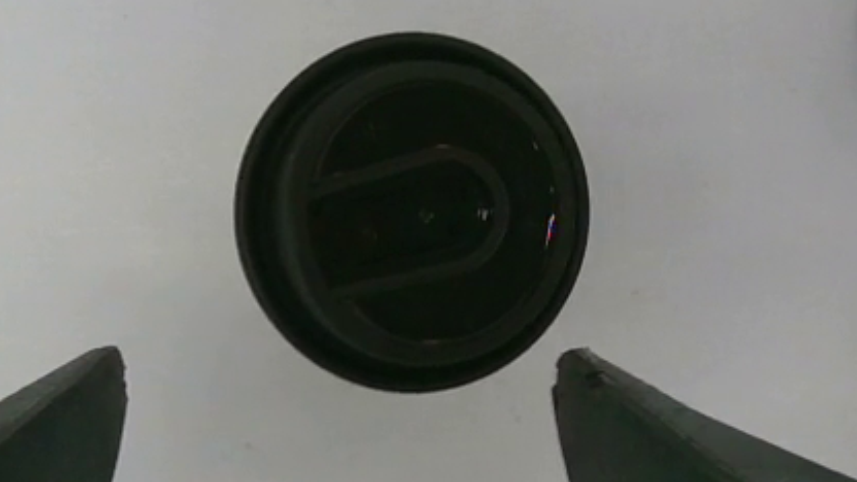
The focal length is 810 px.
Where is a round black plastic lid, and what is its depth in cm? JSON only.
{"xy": [413, 198], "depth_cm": 18.7}
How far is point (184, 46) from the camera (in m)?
0.274
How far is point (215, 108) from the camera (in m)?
0.277
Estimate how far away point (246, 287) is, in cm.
28.2
